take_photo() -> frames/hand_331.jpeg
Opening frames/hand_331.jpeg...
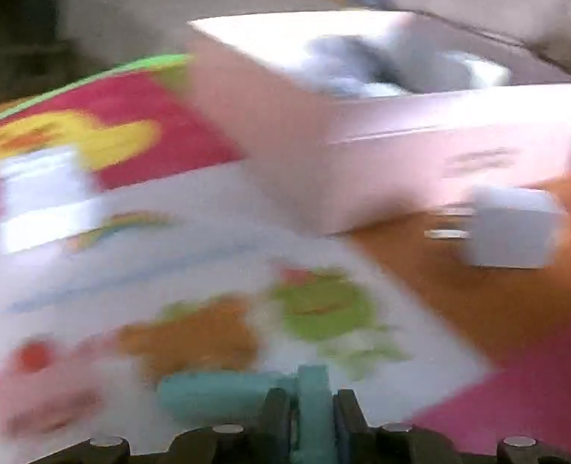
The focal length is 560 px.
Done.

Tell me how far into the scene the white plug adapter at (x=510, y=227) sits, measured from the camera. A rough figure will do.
Roughly 25 cm

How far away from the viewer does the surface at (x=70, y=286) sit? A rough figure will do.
Roughly 23 cm

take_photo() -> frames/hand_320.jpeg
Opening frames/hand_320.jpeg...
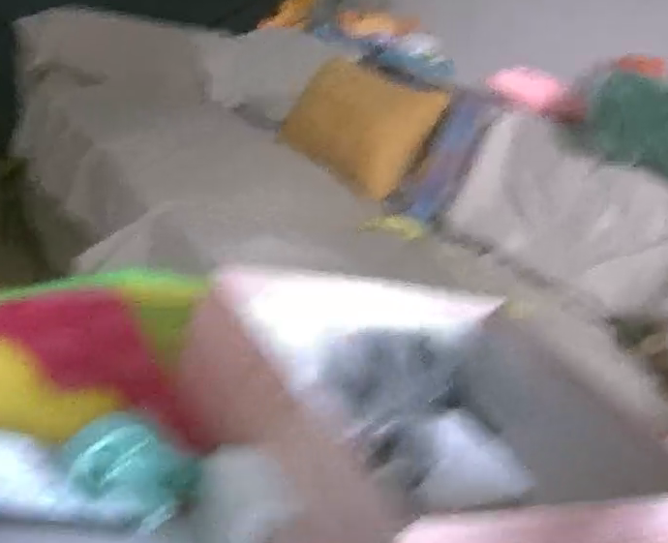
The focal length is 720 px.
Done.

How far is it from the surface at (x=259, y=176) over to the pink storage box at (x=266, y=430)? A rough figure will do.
Roughly 108 cm

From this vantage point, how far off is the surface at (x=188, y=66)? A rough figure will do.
Roughly 209 cm

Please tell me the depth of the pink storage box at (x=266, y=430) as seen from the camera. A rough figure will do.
Roughly 28 cm

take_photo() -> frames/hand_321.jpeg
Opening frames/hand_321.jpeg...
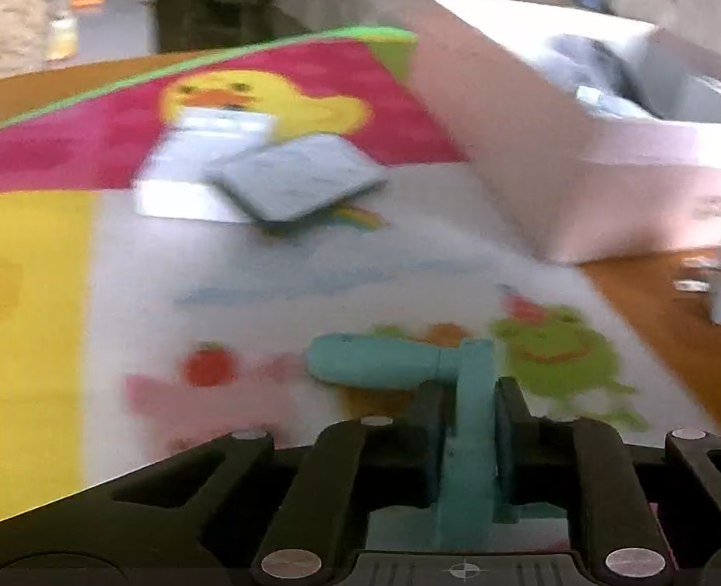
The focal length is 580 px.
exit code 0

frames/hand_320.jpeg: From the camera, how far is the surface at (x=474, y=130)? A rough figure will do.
Roughly 138 cm

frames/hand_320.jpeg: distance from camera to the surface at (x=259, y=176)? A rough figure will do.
Roughly 133 cm

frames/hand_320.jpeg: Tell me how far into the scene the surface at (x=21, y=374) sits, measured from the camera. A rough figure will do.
Roughly 34 cm

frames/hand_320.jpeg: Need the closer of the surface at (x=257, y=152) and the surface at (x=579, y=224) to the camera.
The surface at (x=579, y=224)

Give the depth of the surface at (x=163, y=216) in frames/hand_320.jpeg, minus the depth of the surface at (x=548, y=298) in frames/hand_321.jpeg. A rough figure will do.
82 cm

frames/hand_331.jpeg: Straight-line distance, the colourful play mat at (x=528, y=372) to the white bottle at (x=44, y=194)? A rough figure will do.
Roughly 24 cm

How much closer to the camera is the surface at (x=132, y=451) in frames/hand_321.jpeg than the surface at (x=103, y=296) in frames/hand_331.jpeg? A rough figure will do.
7 cm

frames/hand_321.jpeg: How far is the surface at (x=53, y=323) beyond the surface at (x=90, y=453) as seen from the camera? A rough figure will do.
Roughly 3 cm

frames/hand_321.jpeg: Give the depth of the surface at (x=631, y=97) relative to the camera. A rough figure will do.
Roughly 35 cm

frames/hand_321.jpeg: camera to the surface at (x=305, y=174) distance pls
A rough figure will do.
Roughly 24 cm

